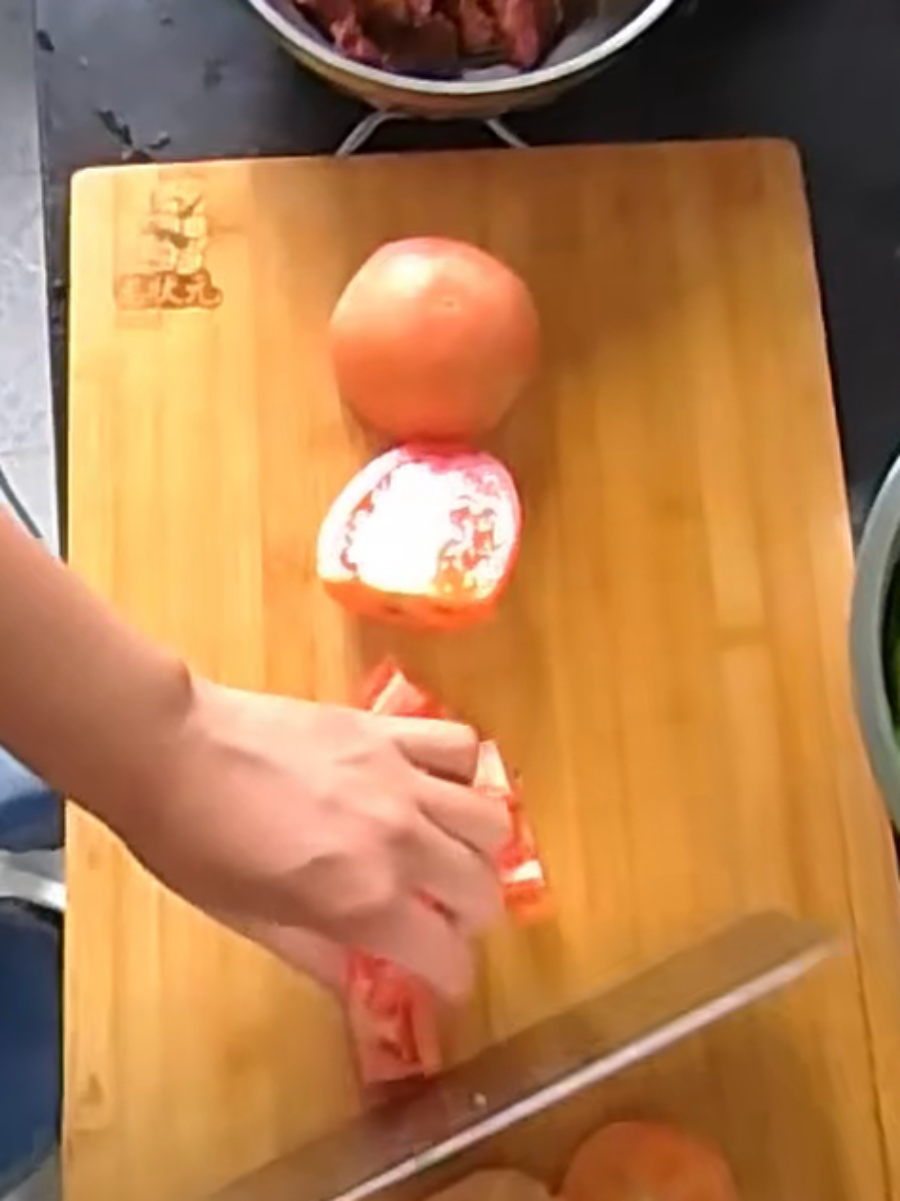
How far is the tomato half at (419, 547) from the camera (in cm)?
48.1
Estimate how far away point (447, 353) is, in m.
0.469
